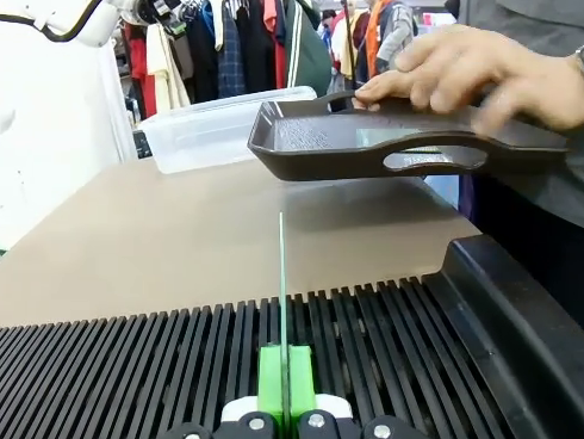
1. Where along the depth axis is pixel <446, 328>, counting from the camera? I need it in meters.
about 0.230 m
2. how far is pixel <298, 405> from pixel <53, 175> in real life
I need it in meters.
about 2.091 m
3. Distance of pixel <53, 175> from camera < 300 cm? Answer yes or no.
yes
